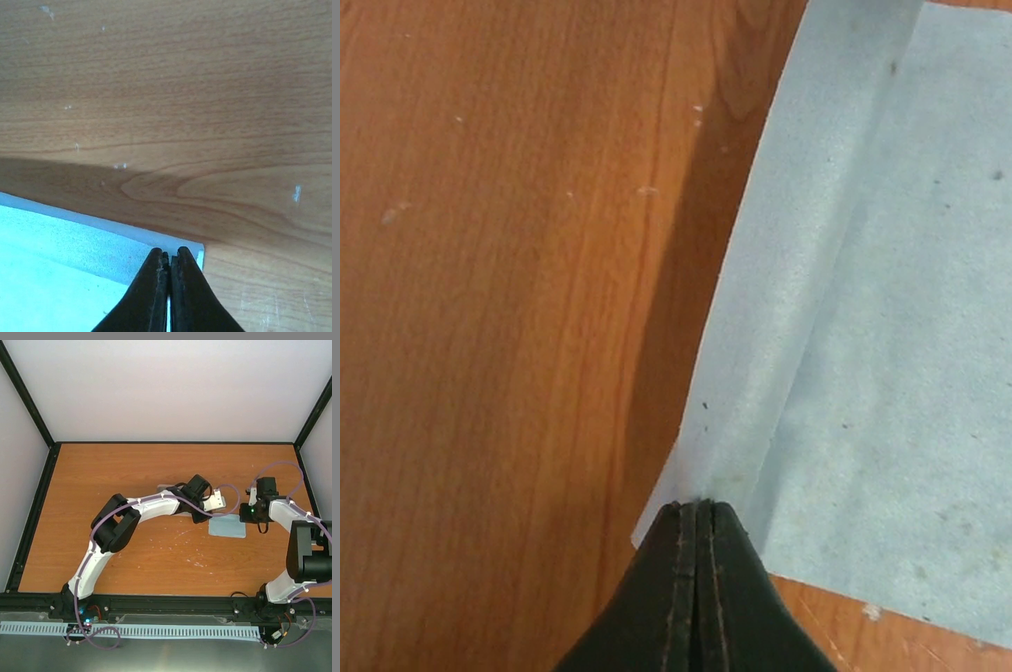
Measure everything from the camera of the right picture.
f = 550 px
Would you say the light blue cloth @ (943, 308) sits under 6.3cm away from the camera? Return JSON. Answer: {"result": false}
Q: distance between the light blue cloth @ (943, 308) and the spot at (438, 345)? Use centimeters. Roughly is fine. Return JSON. Answer: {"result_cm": 12}
Is the distance from the camera to the spot at (438, 345) smaller than the distance from the camera to the spot at (917, 578)? Return JSON. Answer: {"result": false}
